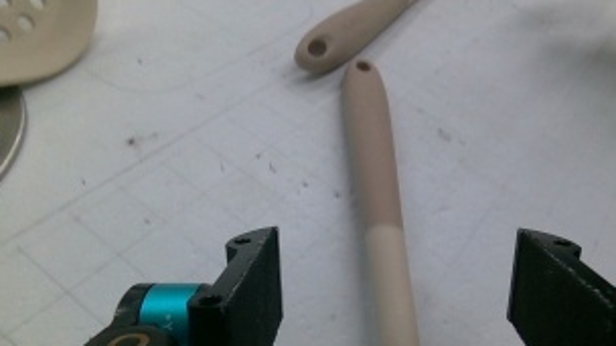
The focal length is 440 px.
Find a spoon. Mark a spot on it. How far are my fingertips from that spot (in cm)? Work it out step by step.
Where the fingertips would meet: pixel (392, 269), depth: about 11.4 cm
Spoon: pixel (386, 249), depth: about 16.2 cm
Ahead = object depth - fingertip depth = 16.2 - 11.4 = 4.8 cm
Right of the fingertips: about 0.2 cm
Down from the fingertips: about -0.4 cm
Distance = sqrt(ahead^2 + right^2 + down^2) = sqrt(4.8^2 + 0.2^2 + (-0.4)^2) = 4.8 cm
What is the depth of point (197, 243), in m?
0.161
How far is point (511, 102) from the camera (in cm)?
25.8
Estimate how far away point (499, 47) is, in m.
0.295
